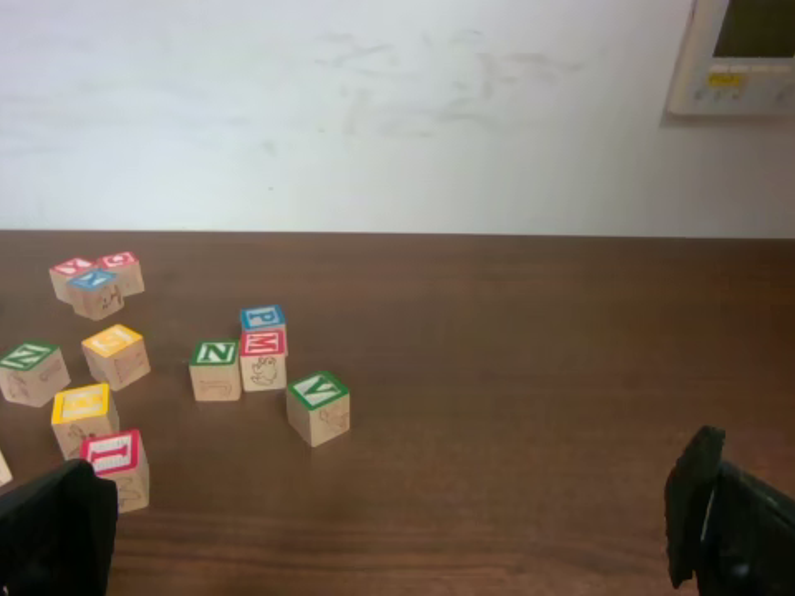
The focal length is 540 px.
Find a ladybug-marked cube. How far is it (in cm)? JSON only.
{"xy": [30, 371], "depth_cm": 34.8}
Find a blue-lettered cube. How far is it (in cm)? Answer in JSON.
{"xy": [93, 290], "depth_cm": 44.4}
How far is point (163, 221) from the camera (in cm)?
62.1
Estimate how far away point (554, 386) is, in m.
0.390
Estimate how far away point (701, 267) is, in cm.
57.3
